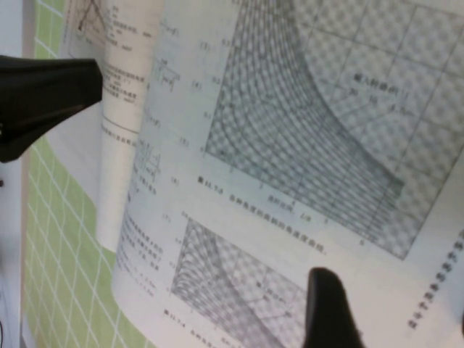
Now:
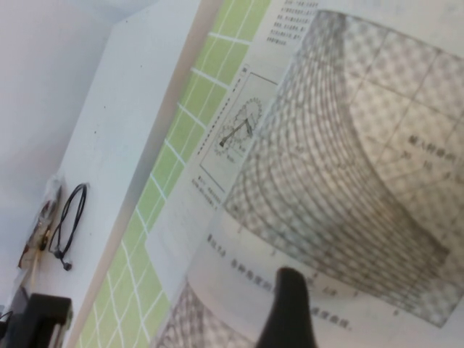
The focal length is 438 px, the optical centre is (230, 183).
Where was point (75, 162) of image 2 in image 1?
out of view
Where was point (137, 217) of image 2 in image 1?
hidden
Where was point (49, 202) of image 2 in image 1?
out of view
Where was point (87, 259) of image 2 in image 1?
[13, 171]
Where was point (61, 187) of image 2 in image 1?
out of view
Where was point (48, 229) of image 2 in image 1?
out of view
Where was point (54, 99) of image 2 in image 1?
out of view
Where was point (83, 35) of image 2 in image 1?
out of view
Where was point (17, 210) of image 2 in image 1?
out of view
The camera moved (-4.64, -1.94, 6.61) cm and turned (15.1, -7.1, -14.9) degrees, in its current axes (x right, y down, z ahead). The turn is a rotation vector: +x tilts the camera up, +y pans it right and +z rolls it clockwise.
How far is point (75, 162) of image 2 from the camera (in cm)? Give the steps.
Same point in image 1: out of view, so can't triangulate
Depth ≈ 91.6 cm
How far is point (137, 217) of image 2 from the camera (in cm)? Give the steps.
Same point in image 1: hidden, so can't triangulate
Depth ≈ 47.0 cm
